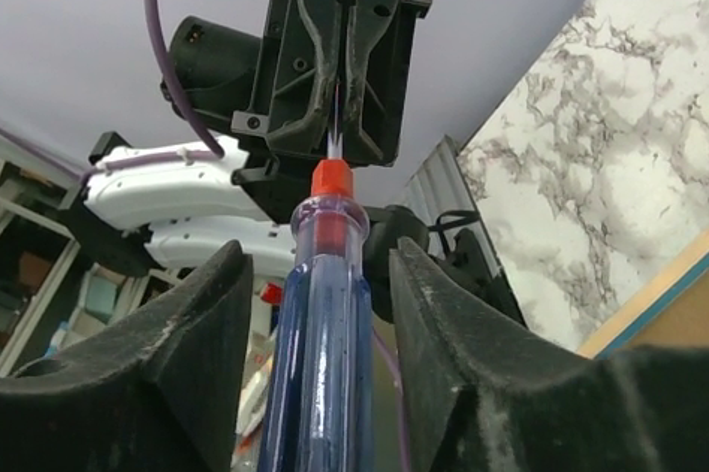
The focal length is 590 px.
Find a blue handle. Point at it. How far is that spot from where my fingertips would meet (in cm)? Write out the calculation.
Where the fingertips would meet: pixel (319, 250), depth: about 14.9 cm
Blue handle: pixel (320, 348), depth: about 11.6 cm
Forward = object depth - fingertip depth = 11.6 - 14.9 = -3.3 cm
Right of the fingertips: about 0.1 cm
Down from the fingertips: about 1.5 cm
Distance = sqrt(forward^2 + right^2 + down^2) = sqrt((-3.3)^2 + 0.1^2 + 1.5^2) = 3.6 cm
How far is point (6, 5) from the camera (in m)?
0.68
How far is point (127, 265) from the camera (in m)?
0.57
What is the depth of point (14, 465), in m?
0.05
